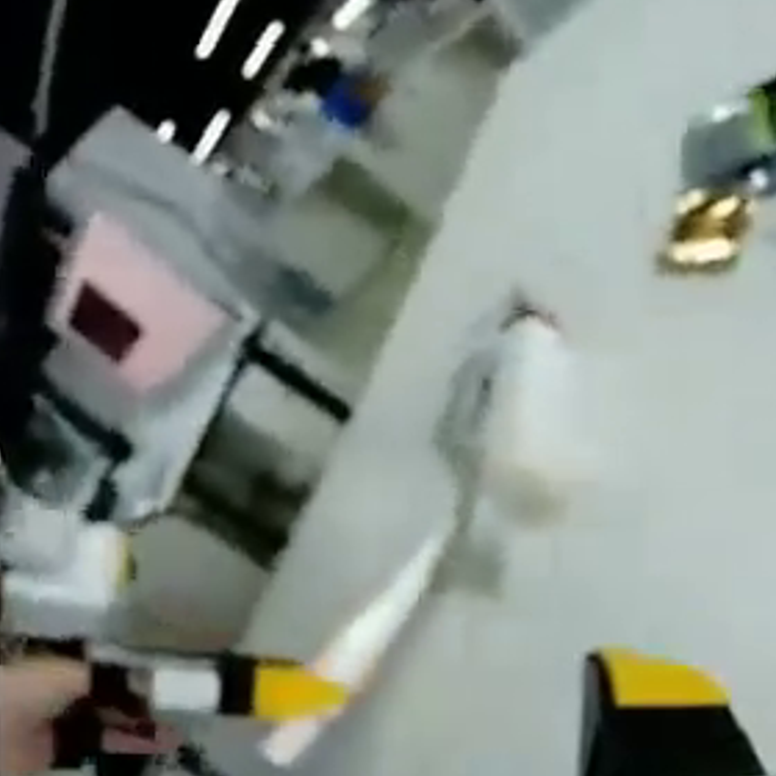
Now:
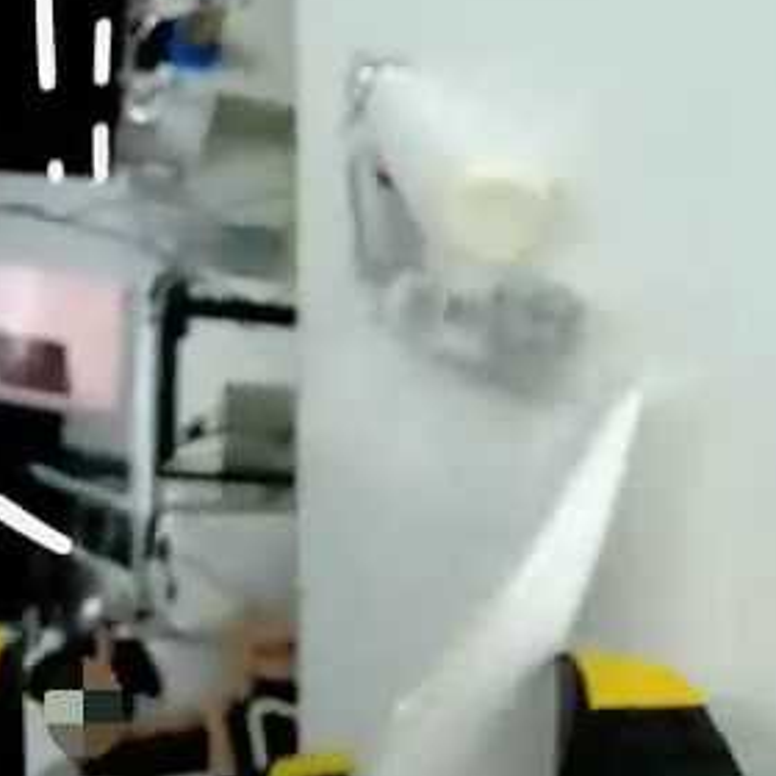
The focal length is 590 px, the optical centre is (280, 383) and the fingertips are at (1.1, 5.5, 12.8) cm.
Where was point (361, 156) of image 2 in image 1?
[480, 360]
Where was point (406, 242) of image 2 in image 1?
[477, 446]
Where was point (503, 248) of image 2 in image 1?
[538, 499]
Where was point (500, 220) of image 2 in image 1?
[546, 484]
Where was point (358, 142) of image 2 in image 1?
[484, 349]
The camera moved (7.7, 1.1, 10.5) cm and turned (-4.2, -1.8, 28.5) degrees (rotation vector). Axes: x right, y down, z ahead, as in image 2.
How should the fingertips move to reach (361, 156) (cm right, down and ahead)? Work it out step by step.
In image 1: (480, 360)
Lens distortion: small
Without the rotation = (480, 360) rotated by (4.2, 1.8, -28.5) degrees = (456, 218)
Shift in x = 456 - 361 = 95 px
Pixels from centre = 456 - 280 = 176 px
Depth = (focal length · move right - pixels from centre · move ahead) / shift = (590 · 7.7 - 176 · 10.5) / 95 = (4543 - 1848) / 95 = 2695 / 95 = 28.4 cm
Right of the camera ≈ 4.1 cm
Down from the camera ≈ -11.6 cm
From the fingertips = (right, down, depth) - fingertips = (4.1, -11.6, 28.4) - (1.1, 5.5, 12.8) = (3.0, -17.1, 15.6) cm
Between the fingers? no
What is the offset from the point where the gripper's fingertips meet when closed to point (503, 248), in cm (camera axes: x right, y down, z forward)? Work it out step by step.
In image 1: (538, 499)
Lens distortion: too large to triangulate
Estimated depth ≈ 17.1 cm
Right of the camera ≈ 6.9 cm
Down from the camera ≈ -4.2 cm
From the fingertips = (right, down, depth) - fingertips = (6.9, -4.2, 17.1) - (1.1, 5.5, 12.8) = (5.8, -9.7, 4.3) cm
Between the fingers? no
